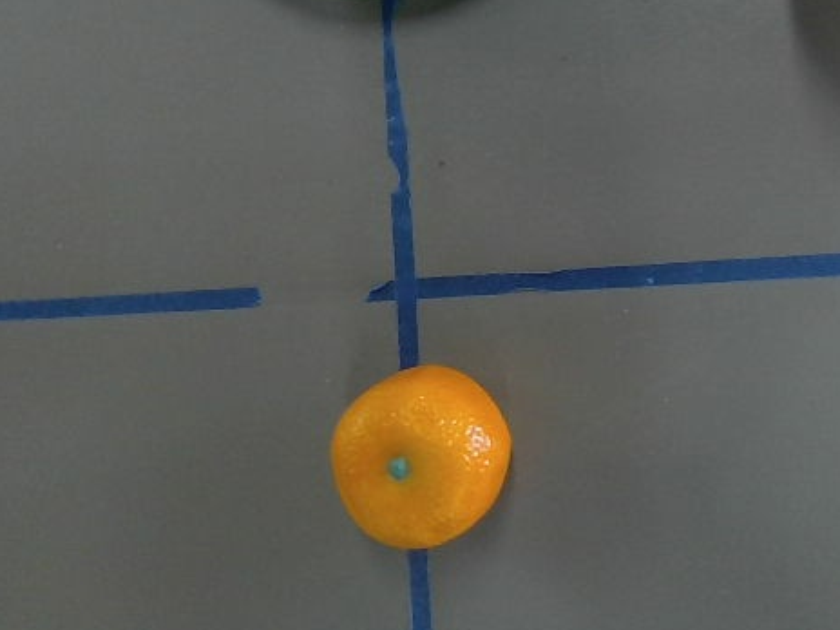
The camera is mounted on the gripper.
### Width across the orange at x=420, y=449, please.
Approx. 0.072 m.

### What distance is the orange at x=420, y=449 from the camera at?
Approx. 0.333 m.

